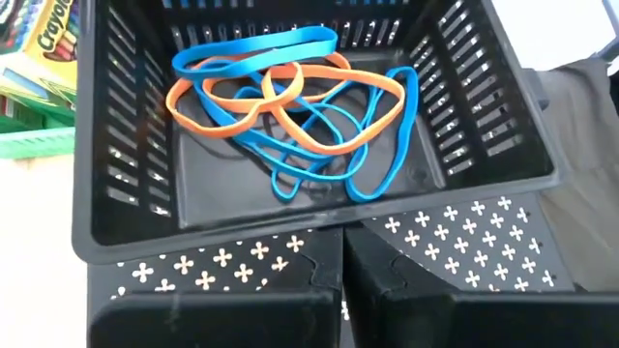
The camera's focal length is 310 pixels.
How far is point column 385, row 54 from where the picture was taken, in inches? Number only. 8.0
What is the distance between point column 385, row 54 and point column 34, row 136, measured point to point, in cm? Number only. 25.2
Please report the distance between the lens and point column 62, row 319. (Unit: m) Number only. 0.231
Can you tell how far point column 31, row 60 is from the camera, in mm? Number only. 194
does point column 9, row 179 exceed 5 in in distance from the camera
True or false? True.
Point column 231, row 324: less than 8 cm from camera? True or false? True.
